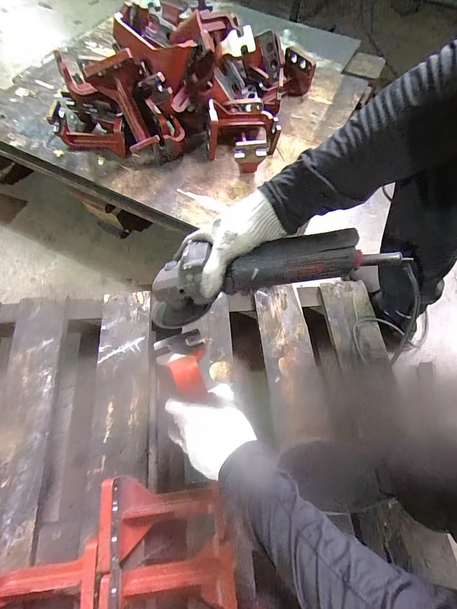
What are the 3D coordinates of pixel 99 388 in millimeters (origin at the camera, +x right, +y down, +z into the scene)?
(-239, 155, 547)

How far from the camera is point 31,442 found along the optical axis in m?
0.52

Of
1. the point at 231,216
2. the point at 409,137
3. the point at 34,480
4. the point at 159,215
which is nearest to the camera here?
the point at 409,137

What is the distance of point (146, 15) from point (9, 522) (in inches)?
42.05

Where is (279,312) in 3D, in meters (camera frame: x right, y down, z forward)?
(0.107, 0.018, 0.625)

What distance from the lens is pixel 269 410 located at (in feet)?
1.71

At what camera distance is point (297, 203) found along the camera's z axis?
0.33 meters

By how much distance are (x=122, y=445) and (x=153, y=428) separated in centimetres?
12.3

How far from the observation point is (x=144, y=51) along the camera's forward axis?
2.065ft

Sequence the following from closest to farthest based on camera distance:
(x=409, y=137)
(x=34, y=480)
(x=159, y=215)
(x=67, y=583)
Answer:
(x=409, y=137) < (x=67, y=583) < (x=34, y=480) < (x=159, y=215)

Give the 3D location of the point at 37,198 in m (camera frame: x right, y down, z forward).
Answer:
(-0.589, -0.328, 0.910)

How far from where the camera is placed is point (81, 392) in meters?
0.63

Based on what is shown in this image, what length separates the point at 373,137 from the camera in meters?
0.29

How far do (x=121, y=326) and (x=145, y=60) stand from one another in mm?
581

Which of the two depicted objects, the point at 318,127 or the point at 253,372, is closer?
the point at 253,372

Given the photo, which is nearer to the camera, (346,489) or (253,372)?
(346,489)

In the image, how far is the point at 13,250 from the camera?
831 mm

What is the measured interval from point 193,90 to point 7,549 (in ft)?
3.04

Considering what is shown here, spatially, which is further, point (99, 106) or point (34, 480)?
point (99, 106)

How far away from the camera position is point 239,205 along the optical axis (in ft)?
1.15

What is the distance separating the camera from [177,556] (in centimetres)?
45.4

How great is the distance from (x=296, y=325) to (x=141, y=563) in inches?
18.55

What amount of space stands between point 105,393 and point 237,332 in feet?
0.91
